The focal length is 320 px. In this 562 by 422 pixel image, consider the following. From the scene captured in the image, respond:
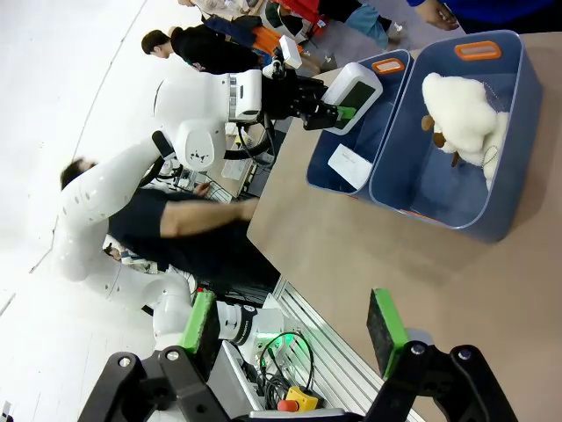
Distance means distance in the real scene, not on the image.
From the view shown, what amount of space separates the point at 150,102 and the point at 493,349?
4.435 metres

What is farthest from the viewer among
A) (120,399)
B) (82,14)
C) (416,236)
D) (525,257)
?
(82,14)

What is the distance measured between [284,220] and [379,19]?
93.44 inches

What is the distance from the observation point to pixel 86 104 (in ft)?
11.574

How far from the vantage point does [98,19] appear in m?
3.296

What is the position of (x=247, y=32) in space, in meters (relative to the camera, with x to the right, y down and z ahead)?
(-0.381, -1.982, 3.049)

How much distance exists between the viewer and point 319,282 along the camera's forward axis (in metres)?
0.649

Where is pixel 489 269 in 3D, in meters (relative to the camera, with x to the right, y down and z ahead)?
(0.263, 0.068, 0.342)

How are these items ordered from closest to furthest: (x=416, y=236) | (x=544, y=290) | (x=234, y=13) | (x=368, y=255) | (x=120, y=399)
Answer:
(x=120, y=399) → (x=544, y=290) → (x=416, y=236) → (x=368, y=255) → (x=234, y=13)

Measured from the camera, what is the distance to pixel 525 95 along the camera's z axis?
281 millimetres

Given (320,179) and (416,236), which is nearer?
(416,236)

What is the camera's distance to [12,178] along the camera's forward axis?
3222mm

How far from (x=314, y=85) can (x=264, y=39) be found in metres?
3.200

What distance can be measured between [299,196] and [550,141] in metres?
0.620

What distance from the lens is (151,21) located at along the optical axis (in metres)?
3.607

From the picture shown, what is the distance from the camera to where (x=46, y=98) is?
3240 mm

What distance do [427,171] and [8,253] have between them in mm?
4636

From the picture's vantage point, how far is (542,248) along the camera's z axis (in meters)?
0.284

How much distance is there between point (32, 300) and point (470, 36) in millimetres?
4028

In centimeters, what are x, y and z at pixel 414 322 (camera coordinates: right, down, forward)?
(19.2, 15.4, 41.8)

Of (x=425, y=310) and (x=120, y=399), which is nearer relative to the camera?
(x=120, y=399)

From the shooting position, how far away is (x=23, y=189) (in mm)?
3330

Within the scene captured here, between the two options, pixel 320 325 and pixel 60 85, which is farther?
pixel 60 85
